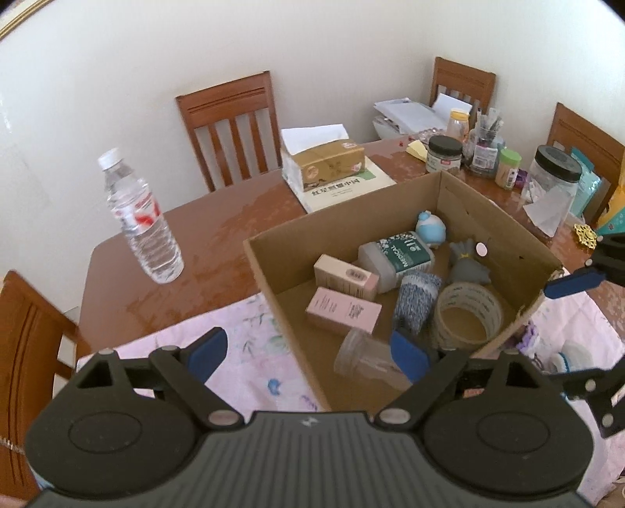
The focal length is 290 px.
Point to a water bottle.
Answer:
(143, 219)

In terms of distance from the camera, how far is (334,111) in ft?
4.082

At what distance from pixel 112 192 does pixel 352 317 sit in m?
0.344

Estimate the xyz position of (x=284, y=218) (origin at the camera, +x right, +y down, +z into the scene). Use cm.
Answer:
(-4.3, -7.8, 50.5)

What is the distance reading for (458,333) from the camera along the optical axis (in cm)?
31.1

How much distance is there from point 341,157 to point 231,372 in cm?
39.4

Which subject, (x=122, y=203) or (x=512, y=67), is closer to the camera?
(x=122, y=203)

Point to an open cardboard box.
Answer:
(270,281)

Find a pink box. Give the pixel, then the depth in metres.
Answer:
(343,309), 0.325 metres

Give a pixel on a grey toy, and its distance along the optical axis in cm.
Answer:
(467, 266), 33.0 cm

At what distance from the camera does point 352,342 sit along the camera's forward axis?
0.272 m

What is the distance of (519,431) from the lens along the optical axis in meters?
0.042

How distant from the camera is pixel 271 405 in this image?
0.929ft

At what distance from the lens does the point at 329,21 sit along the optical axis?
0.928 meters

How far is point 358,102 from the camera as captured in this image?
124.9 cm

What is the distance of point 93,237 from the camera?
1.133 m

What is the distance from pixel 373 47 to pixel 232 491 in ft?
4.946

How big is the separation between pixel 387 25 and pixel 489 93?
1.883 ft

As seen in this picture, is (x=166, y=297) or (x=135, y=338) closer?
(x=135, y=338)

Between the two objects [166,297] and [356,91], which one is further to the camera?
[356,91]

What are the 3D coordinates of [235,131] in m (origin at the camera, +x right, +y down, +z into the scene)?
(-0.305, -0.545, 1.094)

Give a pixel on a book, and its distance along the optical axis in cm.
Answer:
(343,191), 50.4 cm

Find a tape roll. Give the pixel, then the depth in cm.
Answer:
(469,317), 32.3 cm
